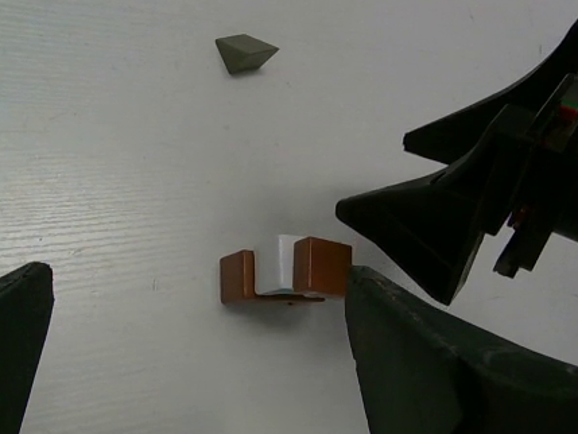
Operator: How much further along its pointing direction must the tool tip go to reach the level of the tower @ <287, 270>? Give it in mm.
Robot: 80 mm or so.
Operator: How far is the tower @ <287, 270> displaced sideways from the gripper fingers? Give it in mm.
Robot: Estimate: 45 mm to the right.
